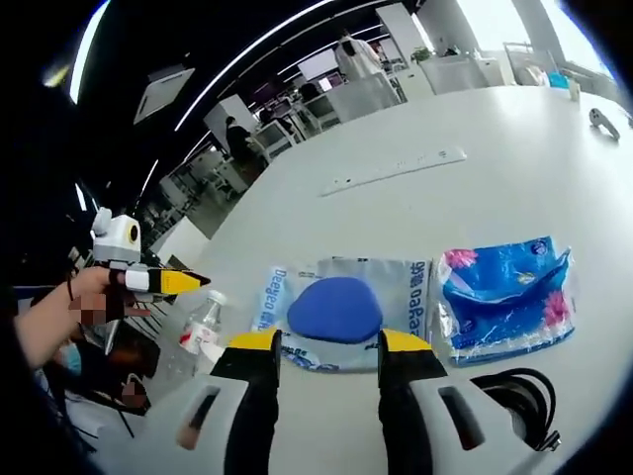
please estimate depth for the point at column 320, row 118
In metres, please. 2.467 m.
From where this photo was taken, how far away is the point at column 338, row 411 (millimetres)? 142 mm.
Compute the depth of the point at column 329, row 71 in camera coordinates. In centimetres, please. 240.1 cm.
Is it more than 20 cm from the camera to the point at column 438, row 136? Yes.
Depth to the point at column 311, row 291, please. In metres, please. 0.244 m.
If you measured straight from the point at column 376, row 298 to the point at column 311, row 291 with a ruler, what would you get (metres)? 0.082 m.
